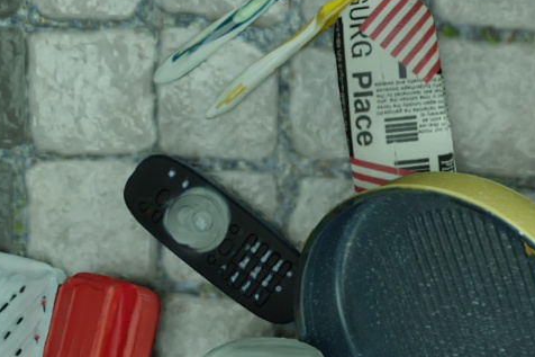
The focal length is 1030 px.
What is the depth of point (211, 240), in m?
0.626
